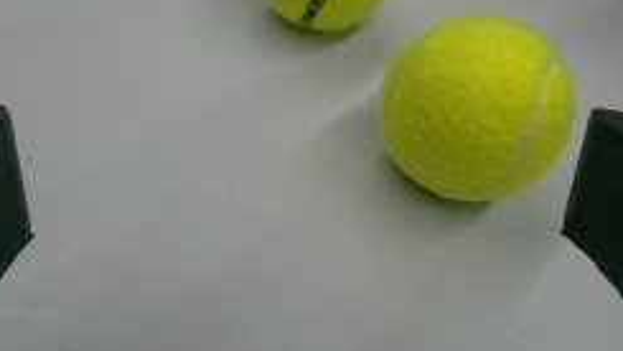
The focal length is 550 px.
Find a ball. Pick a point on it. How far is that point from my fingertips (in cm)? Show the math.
Where the fingertips would meet: at (296, 136), depth ≈ 10.8 cm
Ball: at (479, 85), depth ≈ 17.6 cm
Ahead = object depth − fingertip depth = 17.6 − 10.8 = 6.8 cm
Right of the fingertips ≈ 6.1 cm
Down from the fingertips ≈ -2.0 cm
Straight-line distance = √(ahead² + right² + down²) = √(6.8² + 6.1² + (-2.0)²) = 9.4 cm
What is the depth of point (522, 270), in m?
0.20
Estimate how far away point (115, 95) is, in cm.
24.1
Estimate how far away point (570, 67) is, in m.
0.27
